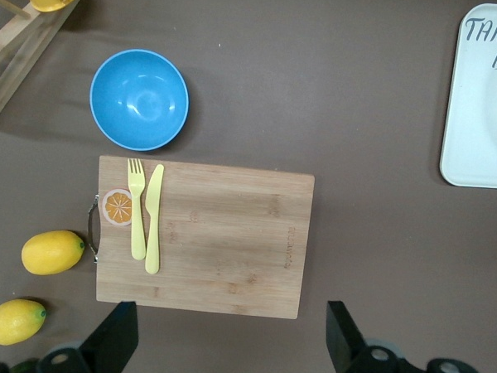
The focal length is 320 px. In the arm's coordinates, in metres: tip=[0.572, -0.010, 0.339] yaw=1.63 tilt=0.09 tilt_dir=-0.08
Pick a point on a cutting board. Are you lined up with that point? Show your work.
Cutting board: pixel (234, 224)
Going straight down, the gripper lands at: (248, 189)
Offset right in the picture ~ -0.023 m
Offset up in the picture ~ -0.053 m
Picture right, in the arm's axes = (cos(yaw), sin(yaw)) = (cos(1.63), sin(1.63)) = (-0.059, 0.998)
Picture up, in the arm's axes = (-sin(yaw), cos(yaw)) = (-0.998, -0.059)
Move = offset right * picture right + offset up * picture up = -0.023 * (-0.059, 0.998) + (-0.053) * (-0.998, -0.059) = (0.054, -0.020) m
Target = tip + move = (0.572, -0.010) + (0.054, -0.020) = (0.626, -0.030) m
Distance to move = sqrt(0.054**2 + (-0.020)**2) = 0.058 m
Lined up (within 0.02 m)? 0.058 >= 0.02, so no
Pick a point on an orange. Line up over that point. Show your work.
Orange: pixel (116, 210)
Going straight down, the gripper lands at: (248, 189)
Offset right in the picture ~ -0.203 m
Offset up in the picture ~ -0.026 m
Picture right, in the arm's axes = (cos(yaw), sin(yaw)) = (cos(1.63), sin(1.63)) = (-0.059, 0.998)
Picture up, in the arm's axes = (-sin(yaw), cos(yaw)) = (-0.998, -0.059)
Move = offset right * picture right + offset up * picture up = -0.203 * (-0.059, 0.998) + (-0.026) * (-0.998, -0.059) = (0.038, -0.201) m
Target = tip + move = (0.572, -0.010) + (0.038, -0.201) = (0.610, -0.211) m
Distance to move = sqrt(0.038**2 + (-0.201)**2) = 0.205 m
Lined up before moving (within 0.02 m)? 0.205 >= 0.02, so no
